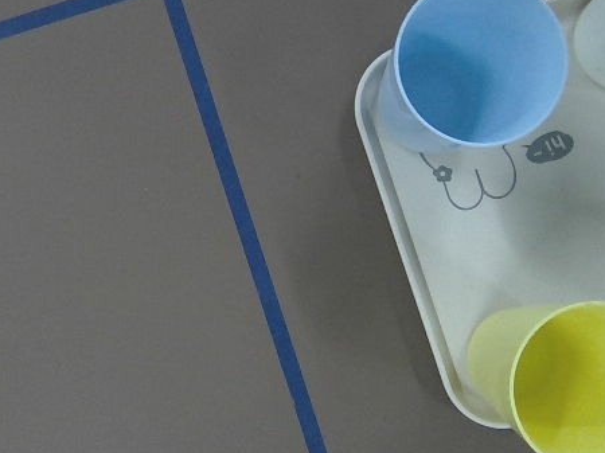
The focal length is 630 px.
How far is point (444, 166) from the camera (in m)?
0.358
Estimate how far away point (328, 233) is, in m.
0.357
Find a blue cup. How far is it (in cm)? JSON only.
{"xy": [477, 61], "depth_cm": 33.7}
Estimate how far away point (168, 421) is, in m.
0.355
